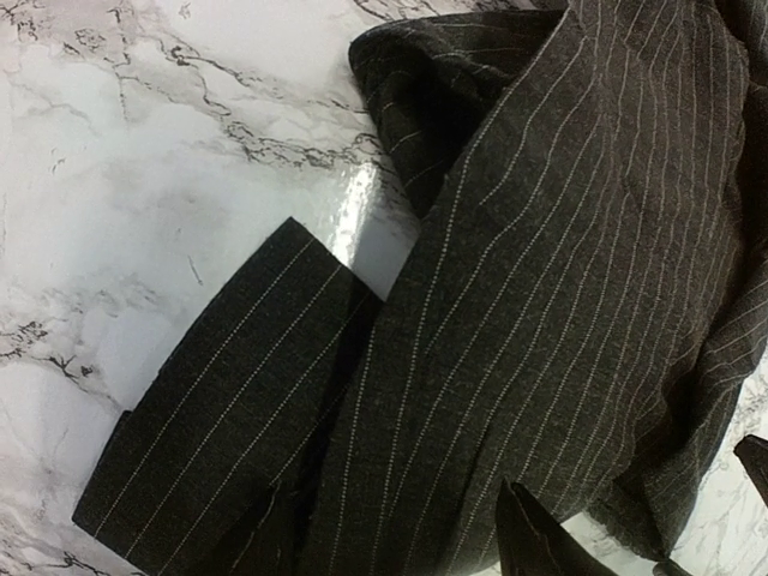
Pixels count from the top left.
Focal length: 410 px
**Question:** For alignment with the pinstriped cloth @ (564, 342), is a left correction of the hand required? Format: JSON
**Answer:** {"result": false}

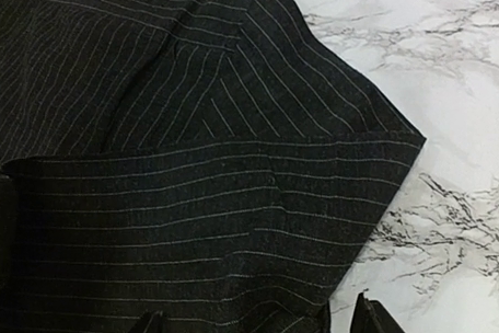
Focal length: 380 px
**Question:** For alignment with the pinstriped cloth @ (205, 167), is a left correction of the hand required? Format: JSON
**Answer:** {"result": true}

